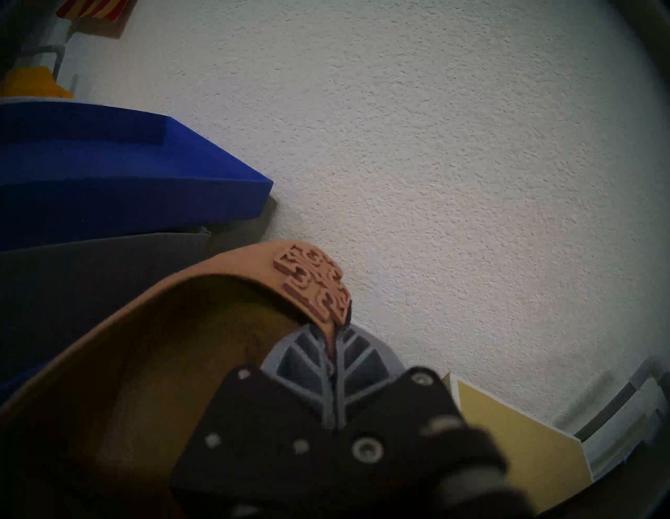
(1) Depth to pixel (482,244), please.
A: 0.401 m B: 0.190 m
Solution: B
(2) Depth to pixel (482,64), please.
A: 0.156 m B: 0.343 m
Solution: A
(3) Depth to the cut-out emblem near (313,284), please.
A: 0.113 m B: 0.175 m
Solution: A
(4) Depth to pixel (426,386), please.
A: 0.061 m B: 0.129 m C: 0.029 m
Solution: A
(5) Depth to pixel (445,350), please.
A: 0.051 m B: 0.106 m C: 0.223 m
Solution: C
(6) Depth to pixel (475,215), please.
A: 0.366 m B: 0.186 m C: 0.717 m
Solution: B
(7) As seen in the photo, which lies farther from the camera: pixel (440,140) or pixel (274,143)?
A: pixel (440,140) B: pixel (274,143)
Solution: B
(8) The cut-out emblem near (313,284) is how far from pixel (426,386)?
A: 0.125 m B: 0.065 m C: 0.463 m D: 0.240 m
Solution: B
